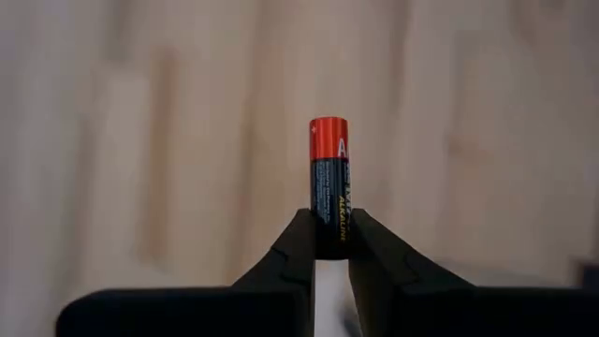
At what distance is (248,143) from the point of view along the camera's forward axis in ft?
0.907

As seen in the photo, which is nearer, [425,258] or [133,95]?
[425,258]

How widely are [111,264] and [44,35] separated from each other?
221 millimetres

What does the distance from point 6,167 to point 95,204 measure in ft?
0.294

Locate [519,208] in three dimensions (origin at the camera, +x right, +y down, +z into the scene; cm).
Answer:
(20.1, 3.4, 27.6)

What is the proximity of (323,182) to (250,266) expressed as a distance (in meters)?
0.198

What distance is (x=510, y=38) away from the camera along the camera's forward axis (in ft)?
0.923

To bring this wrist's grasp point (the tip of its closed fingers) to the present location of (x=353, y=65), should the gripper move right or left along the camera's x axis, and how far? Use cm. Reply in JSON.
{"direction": "right", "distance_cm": 3.8}

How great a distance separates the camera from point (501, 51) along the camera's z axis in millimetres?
281

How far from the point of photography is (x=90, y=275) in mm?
272

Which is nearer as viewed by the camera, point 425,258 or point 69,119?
point 425,258

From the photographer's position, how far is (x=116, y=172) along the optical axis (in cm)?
27.5

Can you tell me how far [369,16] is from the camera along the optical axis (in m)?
0.281

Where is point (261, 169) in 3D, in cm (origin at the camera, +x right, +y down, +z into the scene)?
(-3.6, -0.1, 27.6)

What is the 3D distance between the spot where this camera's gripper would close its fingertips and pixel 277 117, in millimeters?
184

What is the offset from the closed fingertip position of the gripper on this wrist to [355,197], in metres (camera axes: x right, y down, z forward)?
(0.038, 0.005, 0.166)

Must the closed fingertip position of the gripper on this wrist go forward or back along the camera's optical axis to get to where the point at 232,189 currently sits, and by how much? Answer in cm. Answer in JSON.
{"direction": "forward", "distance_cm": 16.6}

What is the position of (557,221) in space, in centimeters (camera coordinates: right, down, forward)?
(23.6, 4.6, 27.6)

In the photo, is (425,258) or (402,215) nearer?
(425,258)

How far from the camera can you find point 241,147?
0.276 meters

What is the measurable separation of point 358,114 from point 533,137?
0.540ft

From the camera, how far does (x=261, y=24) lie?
28.0 centimetres

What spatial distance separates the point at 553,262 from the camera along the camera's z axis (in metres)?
0.275

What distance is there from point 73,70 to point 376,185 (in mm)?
299

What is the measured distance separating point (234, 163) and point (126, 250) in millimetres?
126
